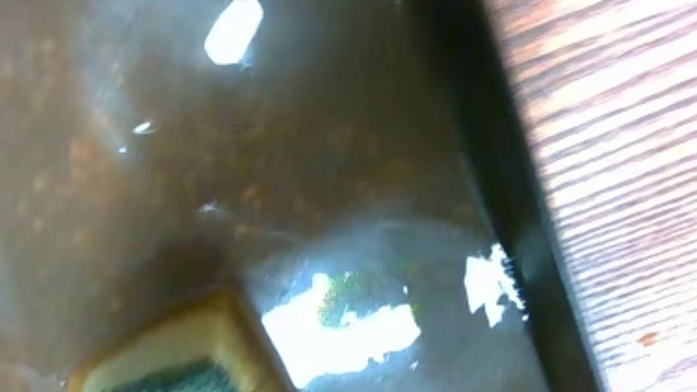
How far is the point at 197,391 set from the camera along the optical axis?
0.14 metres

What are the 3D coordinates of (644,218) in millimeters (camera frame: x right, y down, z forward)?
(73, 6, 153)

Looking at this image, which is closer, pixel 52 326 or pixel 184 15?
pixel 184 15

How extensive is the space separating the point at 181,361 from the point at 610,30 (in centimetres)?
12.6

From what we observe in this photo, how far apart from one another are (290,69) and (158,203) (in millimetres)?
47

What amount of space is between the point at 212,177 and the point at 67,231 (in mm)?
41

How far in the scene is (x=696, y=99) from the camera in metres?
0.14

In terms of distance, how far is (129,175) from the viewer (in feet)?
0.47

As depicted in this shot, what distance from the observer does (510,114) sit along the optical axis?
14.2 centimetres

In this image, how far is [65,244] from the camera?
151 millimetres

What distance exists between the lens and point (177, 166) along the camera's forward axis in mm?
144

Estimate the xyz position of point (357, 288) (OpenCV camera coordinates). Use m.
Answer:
(0.002, 0.024, 0.158)

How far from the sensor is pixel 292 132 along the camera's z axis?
0.14 meters

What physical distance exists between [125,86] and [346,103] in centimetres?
5.1

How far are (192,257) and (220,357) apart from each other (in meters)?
0.03

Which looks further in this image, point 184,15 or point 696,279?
point 696,279

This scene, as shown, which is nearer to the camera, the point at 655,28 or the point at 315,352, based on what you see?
the point at 655,28

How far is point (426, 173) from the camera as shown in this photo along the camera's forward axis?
147 millimetres

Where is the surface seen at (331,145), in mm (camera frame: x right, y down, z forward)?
(-4, -12, 144)

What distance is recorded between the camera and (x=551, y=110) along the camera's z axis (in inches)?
5.60

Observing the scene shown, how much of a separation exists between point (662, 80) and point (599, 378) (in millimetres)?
82
